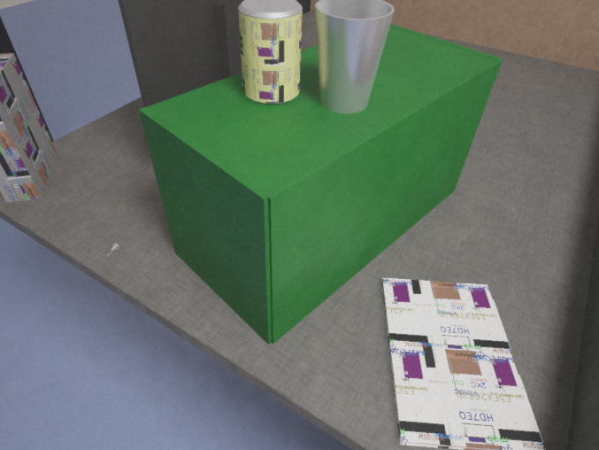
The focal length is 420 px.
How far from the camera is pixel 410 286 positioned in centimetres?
64.4

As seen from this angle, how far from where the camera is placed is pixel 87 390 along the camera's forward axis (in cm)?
138.7

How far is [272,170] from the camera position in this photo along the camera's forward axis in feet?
1.400

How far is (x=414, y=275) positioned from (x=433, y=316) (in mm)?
84

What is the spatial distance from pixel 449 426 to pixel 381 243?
0.920 ft

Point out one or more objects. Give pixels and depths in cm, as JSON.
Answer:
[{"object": "book", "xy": [456, 370], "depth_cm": 54.8}, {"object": "cup", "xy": [349, 49], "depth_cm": 45.2}, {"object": "can", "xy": [271, 48], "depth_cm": 47.2}, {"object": "monitor", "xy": [186, 13], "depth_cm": 70.6}]

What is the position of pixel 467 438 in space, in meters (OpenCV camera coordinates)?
(0.193, 0.245, 0.489)

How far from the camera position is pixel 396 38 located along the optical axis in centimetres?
70.7

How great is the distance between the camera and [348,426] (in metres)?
0.503

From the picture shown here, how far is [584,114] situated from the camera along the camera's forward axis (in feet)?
3.527

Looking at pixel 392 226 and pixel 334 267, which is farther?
pixel 392 226

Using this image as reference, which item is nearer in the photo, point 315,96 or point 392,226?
point 315,96

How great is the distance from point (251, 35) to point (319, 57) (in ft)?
0.269

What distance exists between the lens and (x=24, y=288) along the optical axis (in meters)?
1.672

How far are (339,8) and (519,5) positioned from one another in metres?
1.088

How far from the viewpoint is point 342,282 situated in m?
0.647

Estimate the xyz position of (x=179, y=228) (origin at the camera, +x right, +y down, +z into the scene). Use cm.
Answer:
(-17.8, 0.5, 61.3)

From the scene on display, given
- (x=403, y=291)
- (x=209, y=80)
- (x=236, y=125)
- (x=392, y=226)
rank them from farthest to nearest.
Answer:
(x=209, y=80) > (x=392, y=226) > (x=403, y=291) > (x=236, y=125)
